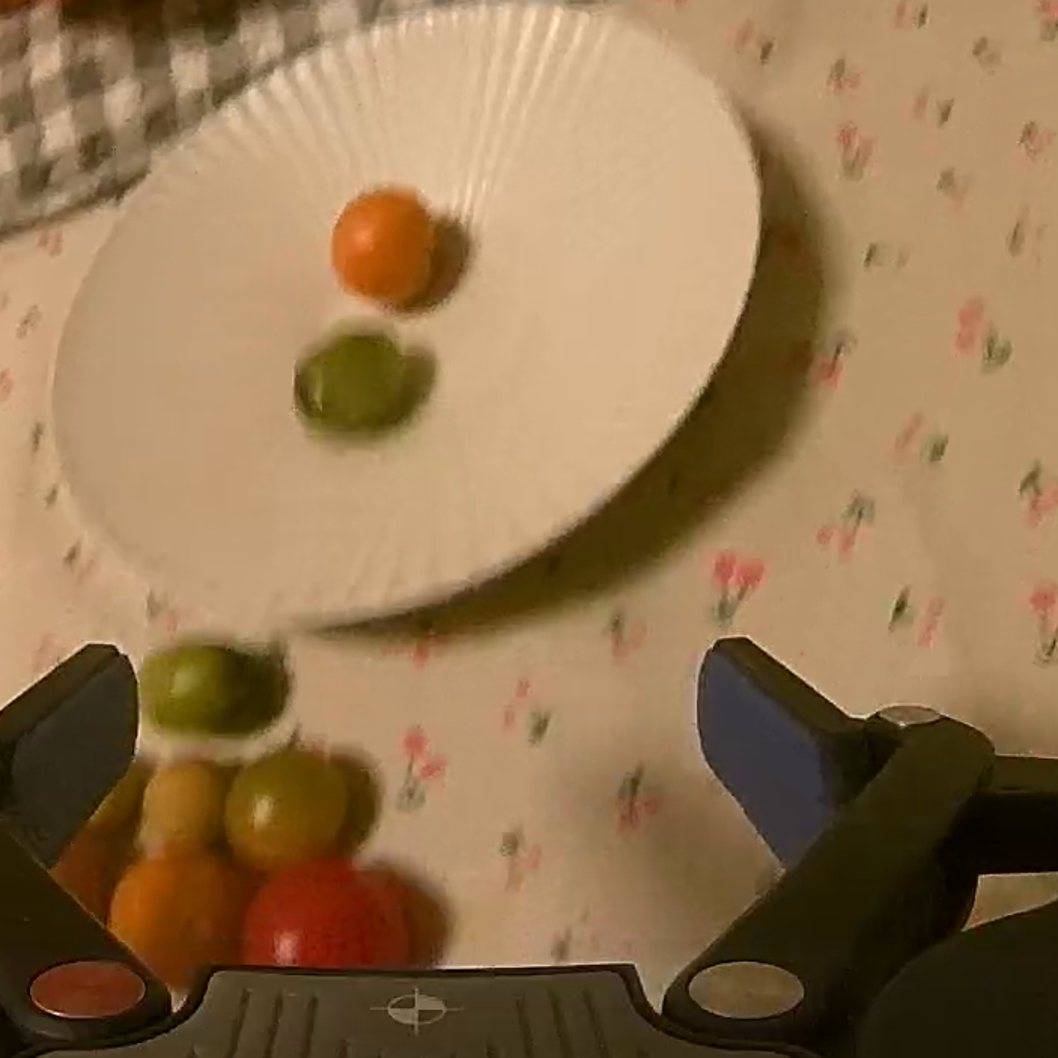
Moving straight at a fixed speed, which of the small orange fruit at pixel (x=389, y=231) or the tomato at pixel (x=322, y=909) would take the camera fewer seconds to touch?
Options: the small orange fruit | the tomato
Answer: the tomato
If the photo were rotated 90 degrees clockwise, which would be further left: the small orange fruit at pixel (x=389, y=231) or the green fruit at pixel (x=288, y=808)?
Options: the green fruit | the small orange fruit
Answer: the green fruit
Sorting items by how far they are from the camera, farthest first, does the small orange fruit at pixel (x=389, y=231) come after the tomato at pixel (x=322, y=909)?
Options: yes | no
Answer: no
